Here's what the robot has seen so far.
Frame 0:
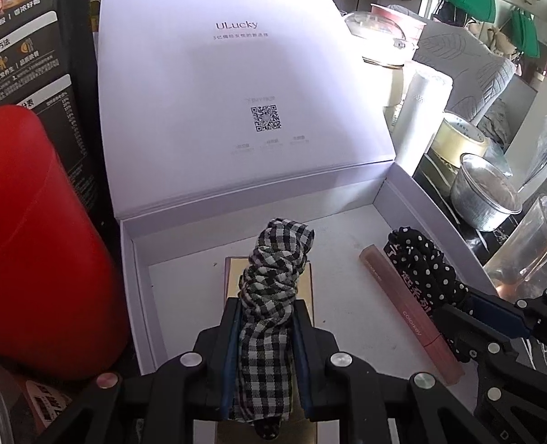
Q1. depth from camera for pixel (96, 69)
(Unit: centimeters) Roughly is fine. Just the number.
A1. 15

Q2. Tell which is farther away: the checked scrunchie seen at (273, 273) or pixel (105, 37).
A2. pixel (105, 37)

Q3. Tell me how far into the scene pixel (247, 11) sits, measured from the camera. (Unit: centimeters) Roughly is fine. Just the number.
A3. 19

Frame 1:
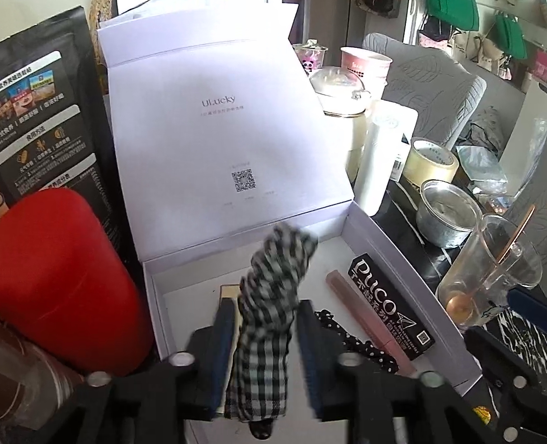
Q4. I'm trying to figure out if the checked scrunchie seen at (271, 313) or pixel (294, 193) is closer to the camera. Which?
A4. checked scrunchie seen at (271, 313)

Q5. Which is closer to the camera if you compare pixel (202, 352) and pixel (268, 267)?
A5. pixel (202, 352)

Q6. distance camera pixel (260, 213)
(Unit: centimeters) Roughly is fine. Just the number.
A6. 26

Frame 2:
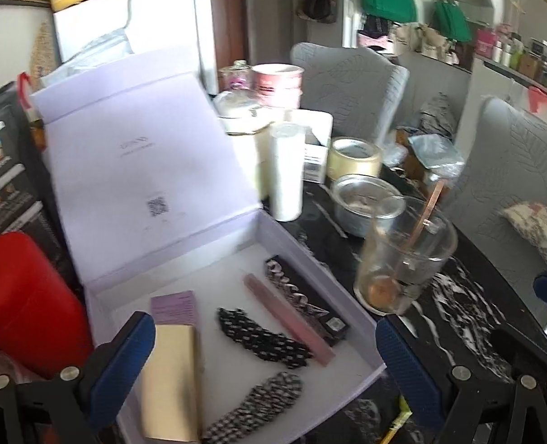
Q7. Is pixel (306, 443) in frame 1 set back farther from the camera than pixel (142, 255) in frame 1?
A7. no

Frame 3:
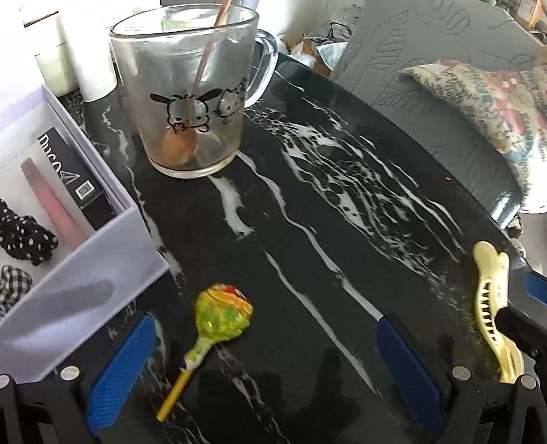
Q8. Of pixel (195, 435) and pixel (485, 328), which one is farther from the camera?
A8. pixel (485, 328)

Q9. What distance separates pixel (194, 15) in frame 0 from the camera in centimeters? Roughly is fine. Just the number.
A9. 17

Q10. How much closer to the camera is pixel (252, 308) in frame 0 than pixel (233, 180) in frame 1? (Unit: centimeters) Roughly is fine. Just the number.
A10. 15

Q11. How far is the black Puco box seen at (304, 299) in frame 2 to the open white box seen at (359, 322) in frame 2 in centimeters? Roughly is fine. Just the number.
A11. 6

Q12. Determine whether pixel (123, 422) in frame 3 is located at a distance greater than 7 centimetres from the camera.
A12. yes

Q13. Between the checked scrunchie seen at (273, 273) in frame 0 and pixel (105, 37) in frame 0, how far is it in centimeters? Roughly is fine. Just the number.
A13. 21

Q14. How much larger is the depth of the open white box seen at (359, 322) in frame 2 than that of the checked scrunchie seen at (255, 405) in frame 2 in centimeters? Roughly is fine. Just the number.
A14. 4

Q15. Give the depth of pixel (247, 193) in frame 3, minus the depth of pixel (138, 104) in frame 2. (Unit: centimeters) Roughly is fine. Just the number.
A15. -12

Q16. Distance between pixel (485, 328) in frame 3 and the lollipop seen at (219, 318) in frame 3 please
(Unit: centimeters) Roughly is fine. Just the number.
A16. 18

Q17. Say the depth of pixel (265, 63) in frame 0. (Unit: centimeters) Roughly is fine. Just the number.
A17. 19

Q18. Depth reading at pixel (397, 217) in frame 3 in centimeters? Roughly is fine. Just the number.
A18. 19

